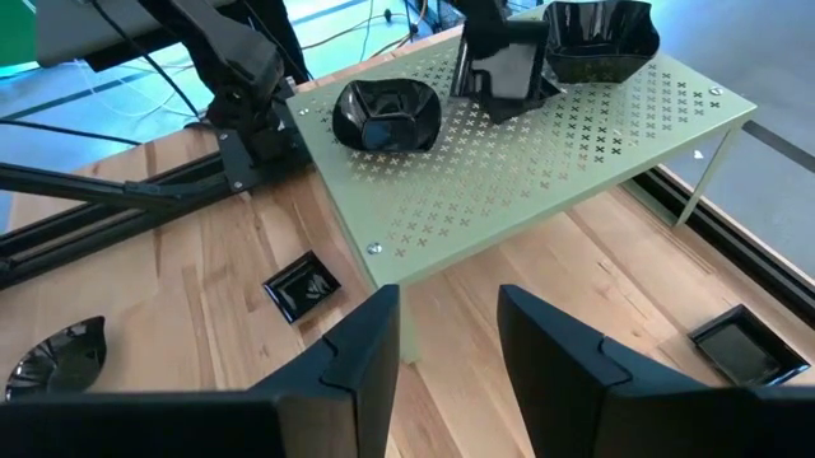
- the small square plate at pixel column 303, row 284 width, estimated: 6.1 cm.
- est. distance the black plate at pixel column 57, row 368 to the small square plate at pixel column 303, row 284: 24.2 cm.
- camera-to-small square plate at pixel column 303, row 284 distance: 42.8 cm.
